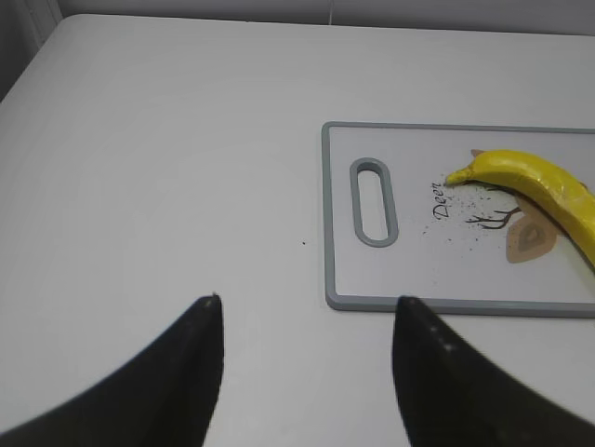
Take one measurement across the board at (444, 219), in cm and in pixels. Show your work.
Physical size ≈ 21.6 cm
Endpoints: (323, 216), (554, 222)
Size in the image = √((554 - 323)² + (222 - 216)²) = 231 px
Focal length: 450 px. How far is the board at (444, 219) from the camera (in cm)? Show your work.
Depth = focal length · physical size / size in the image = 450 · 21.6 / 231 = 42.1 cm
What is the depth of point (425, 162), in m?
0.477
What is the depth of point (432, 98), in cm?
55.4
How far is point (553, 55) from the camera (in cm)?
62.1
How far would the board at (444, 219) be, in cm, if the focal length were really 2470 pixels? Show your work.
Depth = focal length · physical size / size in the image = 2470 · 21.6 / 231 = 231.0 cm
